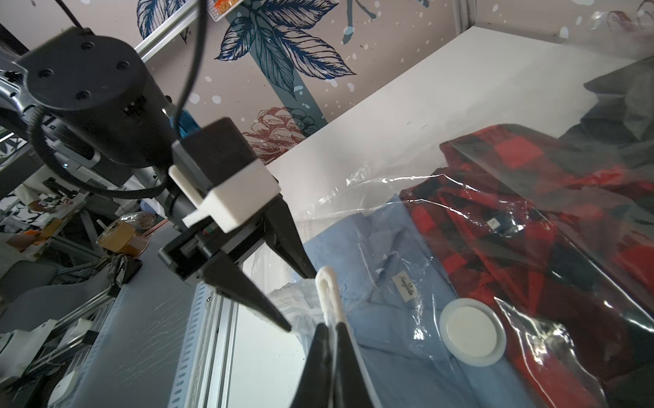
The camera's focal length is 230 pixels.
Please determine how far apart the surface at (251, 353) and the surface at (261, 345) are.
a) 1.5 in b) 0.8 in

b)

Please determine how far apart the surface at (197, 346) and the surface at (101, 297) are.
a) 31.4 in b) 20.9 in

b)

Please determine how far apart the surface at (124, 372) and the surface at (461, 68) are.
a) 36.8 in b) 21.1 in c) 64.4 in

a)

